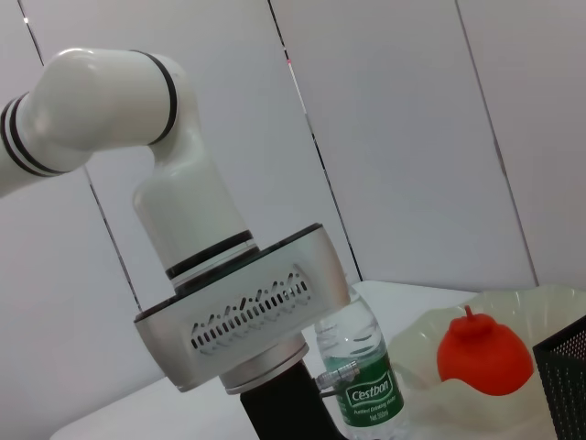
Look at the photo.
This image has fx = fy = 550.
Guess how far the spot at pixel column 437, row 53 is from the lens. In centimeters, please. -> 74.6
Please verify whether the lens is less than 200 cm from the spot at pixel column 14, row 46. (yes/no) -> Yes.
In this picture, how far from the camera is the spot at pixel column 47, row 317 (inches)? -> 33.7
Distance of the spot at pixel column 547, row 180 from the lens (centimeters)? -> 66.9
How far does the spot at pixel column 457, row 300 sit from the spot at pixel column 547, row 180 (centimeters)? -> 22.8
